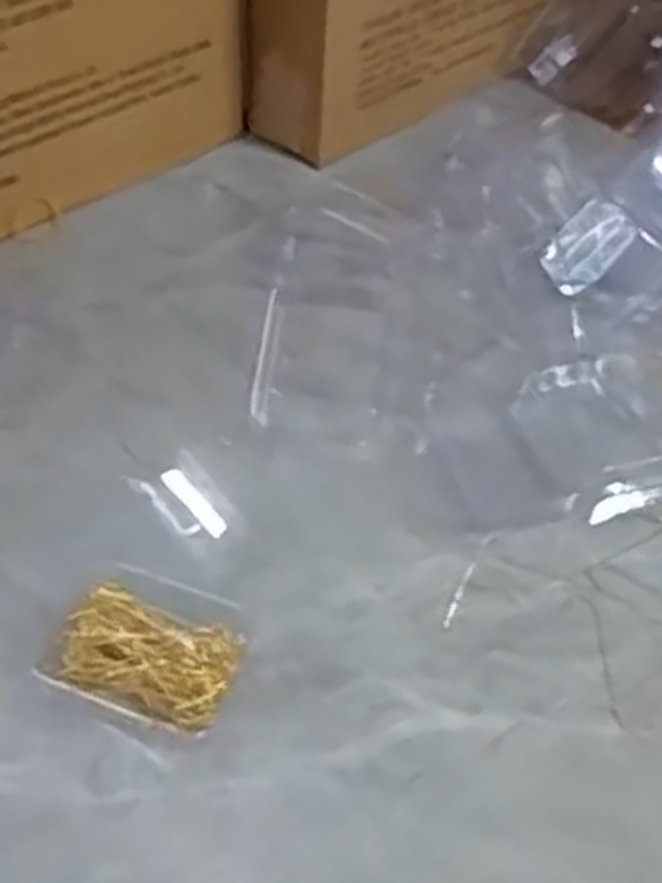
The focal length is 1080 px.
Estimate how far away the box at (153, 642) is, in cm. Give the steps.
Edge pixels: (61, 619), (233, 686)
Real span: about 7.4 cm
Span in the image = sqrt((233 - 61)^2 + (686 - 619)^2) = 185 px
Distance from the camera = focal length * real span / span in the image = 1080 * 7.4 / 185 = 43.2 cm
